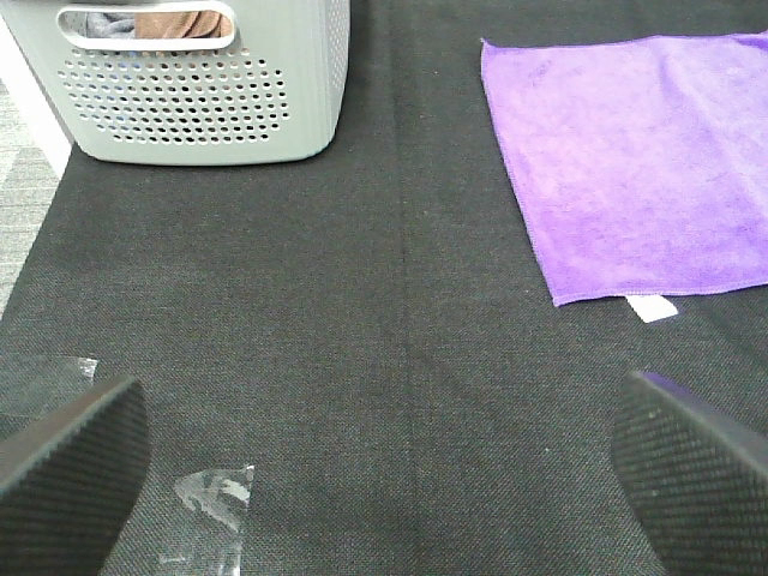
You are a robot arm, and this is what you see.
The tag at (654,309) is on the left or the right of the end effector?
The tag at (654,309)? right.
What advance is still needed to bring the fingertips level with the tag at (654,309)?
Approx. 0.236 meters.
